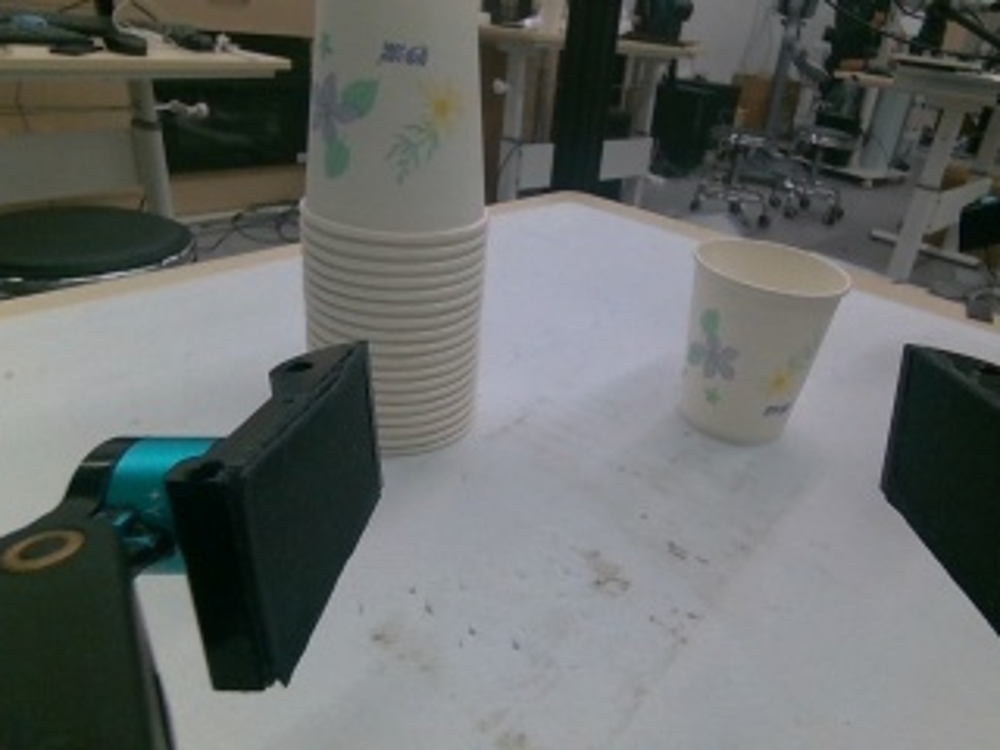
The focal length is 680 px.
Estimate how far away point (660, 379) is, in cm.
37.2
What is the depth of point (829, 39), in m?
4.569
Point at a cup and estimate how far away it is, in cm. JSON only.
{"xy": [764, 329], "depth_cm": 29.1}
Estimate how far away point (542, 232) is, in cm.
58.4
